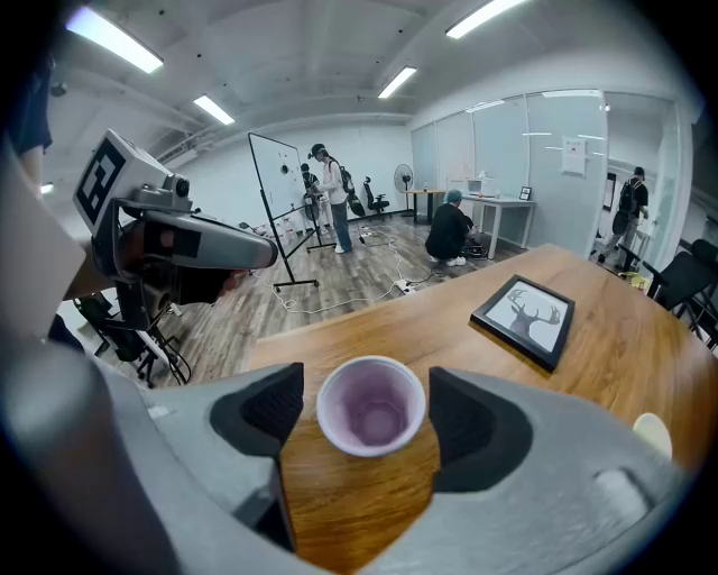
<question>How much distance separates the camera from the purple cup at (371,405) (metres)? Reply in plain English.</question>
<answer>From the viewpoint of this photo, the purple cup at (371,405) is 0.153 m away.</answer>
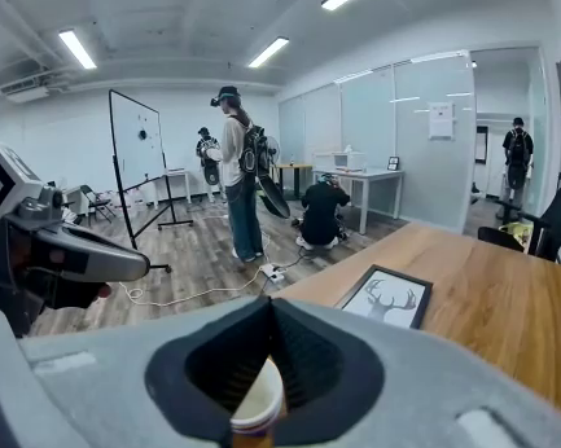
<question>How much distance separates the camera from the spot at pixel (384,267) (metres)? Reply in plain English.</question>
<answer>From the viewpoint of this photo, the spot at pixel (384,267) is 0.468 m away.</answer>
